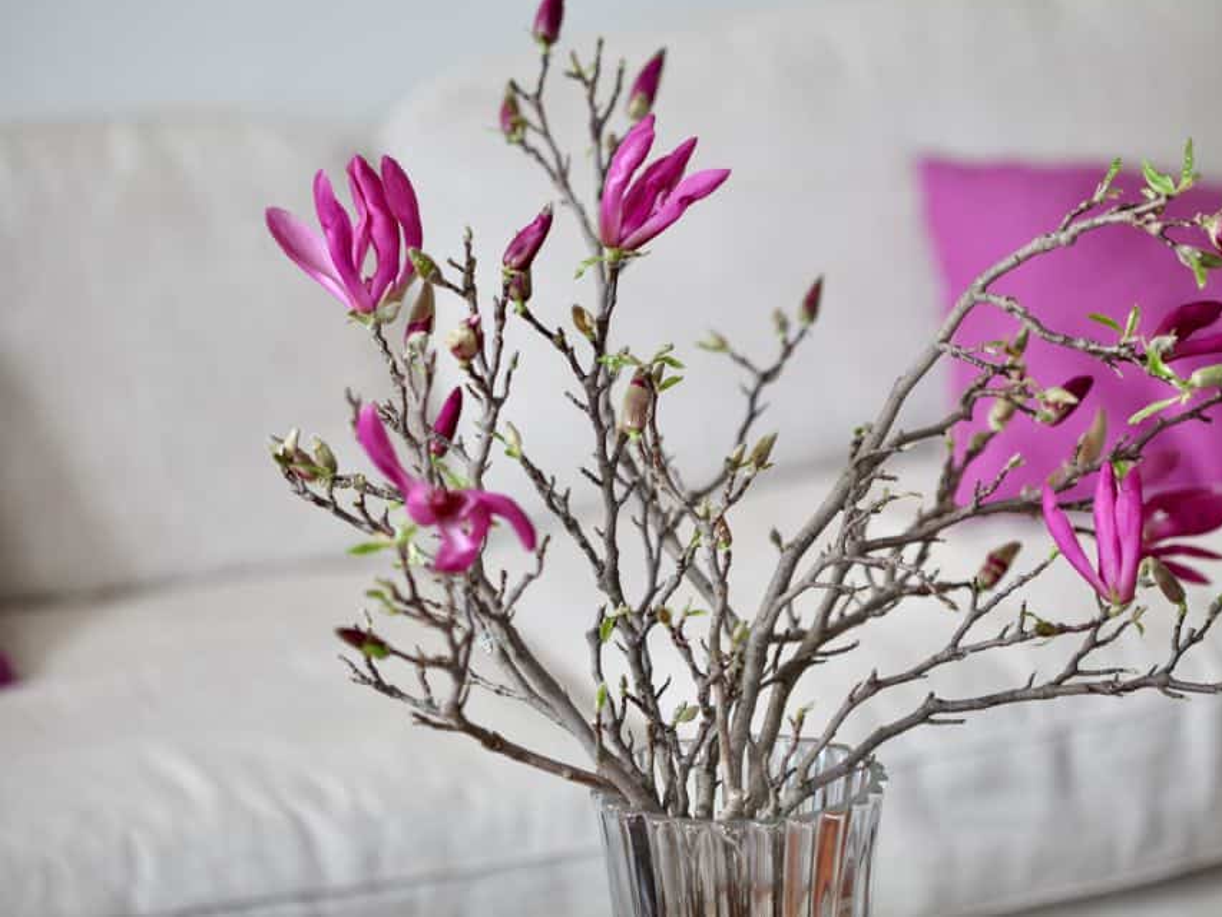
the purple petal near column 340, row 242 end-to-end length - 0.07 m.
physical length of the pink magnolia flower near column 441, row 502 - 0.10 m.
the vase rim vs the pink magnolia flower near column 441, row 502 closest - The pink magnolia flower.
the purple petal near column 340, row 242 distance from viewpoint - 1.25 m.
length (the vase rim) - 0.15 m.
